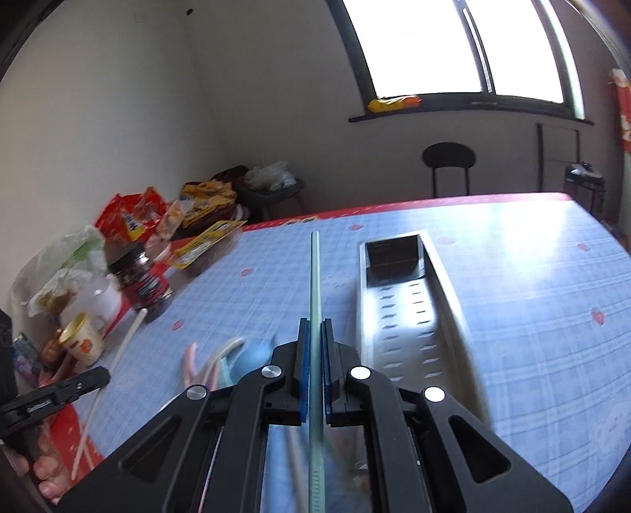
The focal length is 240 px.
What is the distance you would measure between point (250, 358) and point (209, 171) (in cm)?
122.2

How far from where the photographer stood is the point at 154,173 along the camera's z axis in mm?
856

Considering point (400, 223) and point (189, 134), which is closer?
point (400, 223)

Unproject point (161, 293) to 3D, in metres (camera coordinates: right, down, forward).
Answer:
(-0.298, 0.060, 0.405)

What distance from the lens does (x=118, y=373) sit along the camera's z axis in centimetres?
28.3

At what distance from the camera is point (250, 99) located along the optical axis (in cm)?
108.8

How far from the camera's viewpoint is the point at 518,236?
11.50 inches

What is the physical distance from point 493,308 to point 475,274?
0.07 metres

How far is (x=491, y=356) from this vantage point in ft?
0.57

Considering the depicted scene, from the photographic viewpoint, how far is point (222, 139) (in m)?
1.25

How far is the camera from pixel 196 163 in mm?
1101

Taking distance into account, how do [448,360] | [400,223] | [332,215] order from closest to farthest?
[448,360] < [400,223] < [332,215]

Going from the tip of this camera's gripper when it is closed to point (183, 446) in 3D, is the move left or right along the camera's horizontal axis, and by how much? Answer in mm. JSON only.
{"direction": "left", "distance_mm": 33}

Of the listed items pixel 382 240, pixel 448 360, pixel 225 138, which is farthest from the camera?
pixel 225 138

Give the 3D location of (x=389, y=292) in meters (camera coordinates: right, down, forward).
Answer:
(0.095, 0.038, 0.293)

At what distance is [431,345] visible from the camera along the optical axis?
21.2 centimetres

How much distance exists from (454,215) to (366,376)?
436 mm

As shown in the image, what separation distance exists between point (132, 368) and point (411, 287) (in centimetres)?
44.6

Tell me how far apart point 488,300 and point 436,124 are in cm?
105.8

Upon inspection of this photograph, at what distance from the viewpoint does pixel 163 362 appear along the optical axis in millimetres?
290

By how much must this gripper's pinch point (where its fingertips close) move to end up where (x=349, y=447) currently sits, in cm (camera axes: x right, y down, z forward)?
(2.7, 11.3, 2.4)

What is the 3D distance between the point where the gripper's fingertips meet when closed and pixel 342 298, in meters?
0.19

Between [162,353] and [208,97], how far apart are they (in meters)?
1.45

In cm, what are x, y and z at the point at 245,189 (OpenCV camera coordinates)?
(-31.5, -33.5, 105.5)

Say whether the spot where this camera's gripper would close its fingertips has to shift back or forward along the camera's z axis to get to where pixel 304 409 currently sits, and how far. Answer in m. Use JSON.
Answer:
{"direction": "back", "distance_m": 0.063}

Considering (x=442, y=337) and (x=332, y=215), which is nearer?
(x=442, y=337)

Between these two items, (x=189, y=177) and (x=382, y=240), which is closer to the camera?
(x=382, y=240)
